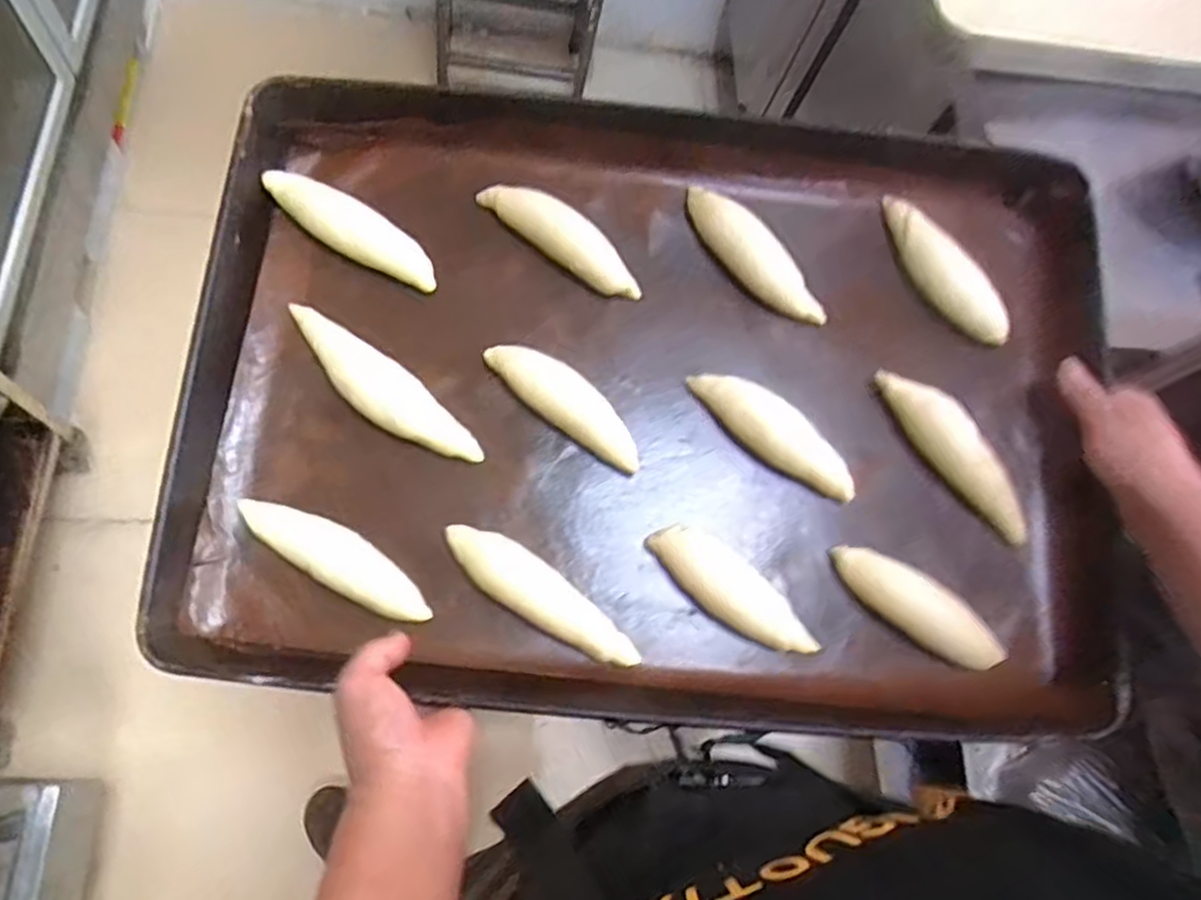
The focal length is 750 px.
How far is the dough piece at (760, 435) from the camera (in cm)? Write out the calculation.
Endpoints: (691, 376), (854, 497)
Physical size ~ 14.1 cm
Size in pixels = sqrt((854 - 691)**2 + (497 - 376)**2) = 203 px
Distance = focal length * physical size / size in pixels = 750 * 14.1 / 203 = 52.1 cm
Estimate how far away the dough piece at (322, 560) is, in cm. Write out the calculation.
Endpoints: (243, 499), (429, 620)
Physical size ~ 14.3 cm
Size in pixels = sqrt((429 - 243)**2 + (620 - 499)**2) = 222 px
Distance = focal length * physical size / size in pixels = 750 * 14.3 / 222 = 48.3 cm
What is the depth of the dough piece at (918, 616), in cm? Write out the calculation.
Endpoints: (835, 547), (997, 665)
Physical size ~ 13.4 cm
Size in pixels = sqrt((997 - 835)**2 + (665 - 547)**2) = 200 px
Distance = focal length * physical size / size in pixels = 750 * 13.4 / 200 = 50.2 cm
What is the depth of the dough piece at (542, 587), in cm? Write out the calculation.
Endpoints: (444, 529), (641, 661)
Physical size ~ 15.4 cm
Size in pixels = sqrt((641 - 444)**2 + (661 - 529)**2) = 237 px
Distance = focal length * physical size / size in pixels = 750 * 15.4 / 237 = 48.7 cm
